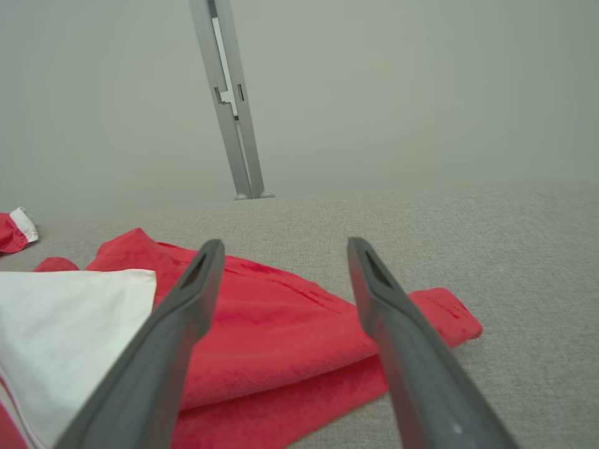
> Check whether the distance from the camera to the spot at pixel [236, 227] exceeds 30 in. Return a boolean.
false
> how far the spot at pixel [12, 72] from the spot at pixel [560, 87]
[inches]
My estimate is 47 in.
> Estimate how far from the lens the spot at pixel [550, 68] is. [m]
0.61 m, roughly.
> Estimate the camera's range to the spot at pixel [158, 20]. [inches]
It's 24 in away.
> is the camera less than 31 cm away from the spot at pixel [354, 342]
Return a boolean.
true
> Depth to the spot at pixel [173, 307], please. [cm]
8 cm or so.
